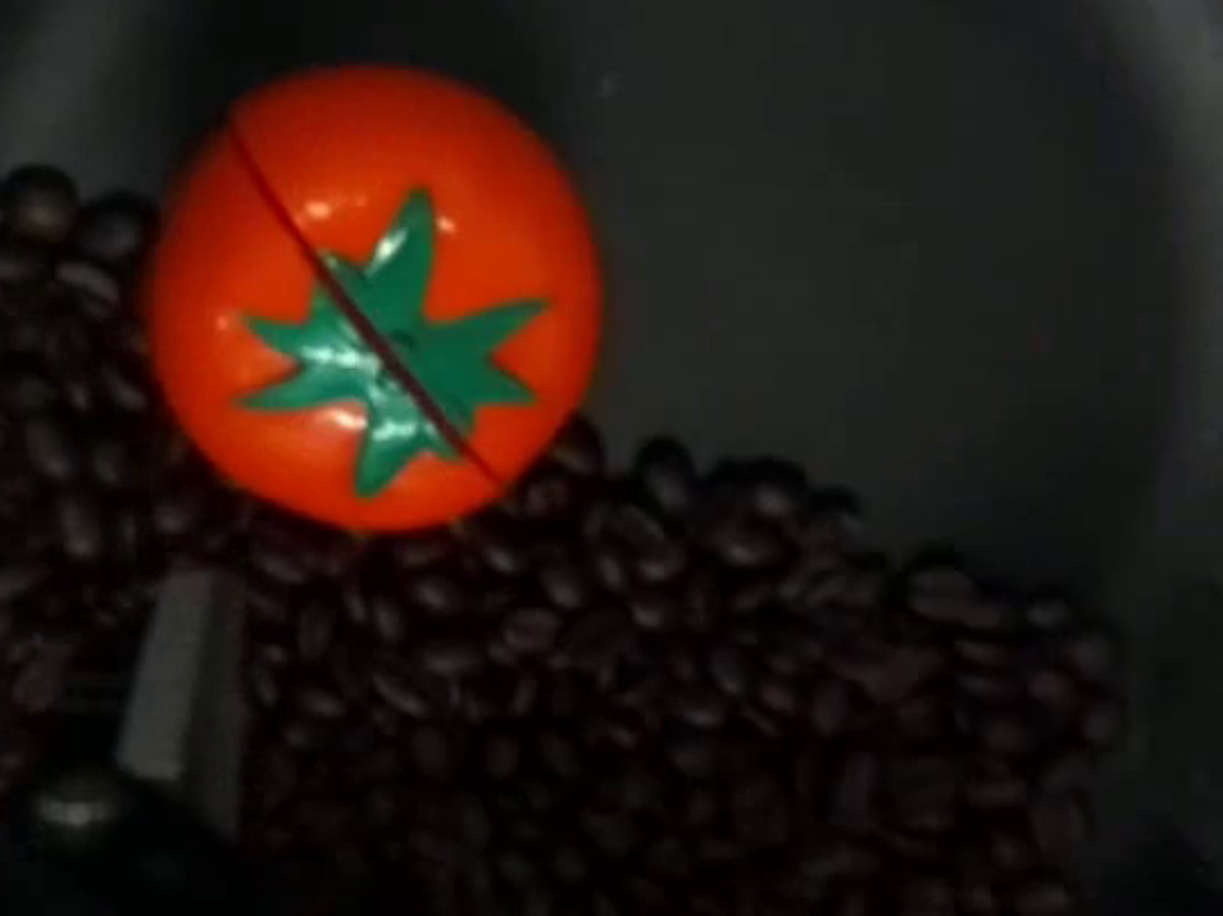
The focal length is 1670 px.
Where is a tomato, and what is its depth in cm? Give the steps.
Position in the image: (378, 292)
Edge pixels: (292, 507), (461, 84)
Size in the image = √((461 - 292)² + (507 - 84)²) = 456 px
Physical size ≈ 5.6 cm
Distance = focal length · physical size / size in the image = 1670 · 5.6 / 456 = 20.5 cm
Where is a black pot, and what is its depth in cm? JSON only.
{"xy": [1146, 14], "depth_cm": 21.7}
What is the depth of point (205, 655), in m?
0.138
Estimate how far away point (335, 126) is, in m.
0.196
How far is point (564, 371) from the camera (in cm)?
20.4
